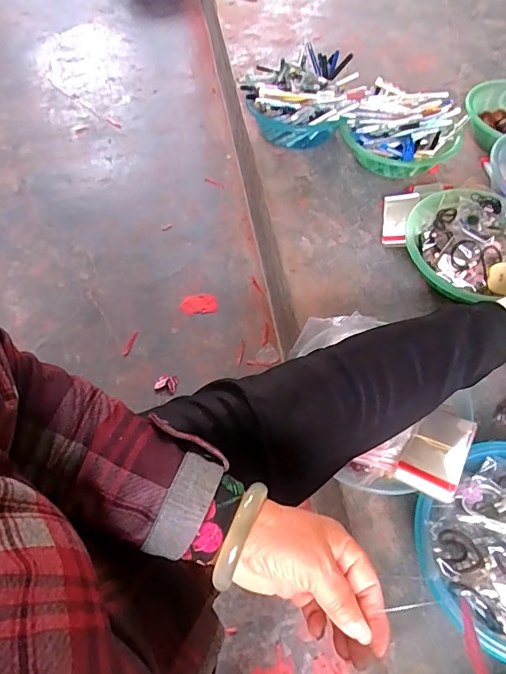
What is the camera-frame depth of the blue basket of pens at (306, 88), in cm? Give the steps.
Opposite edges: (243, 78), (357, 78)
Real size across the view: about 23.8 cm
Size in pixels = 357 - 243 = 114 px
Focal length: about 460 px
Depth = focal length * real size / size in pixels = 460 * 23.8 / 114 = 96.0 cm
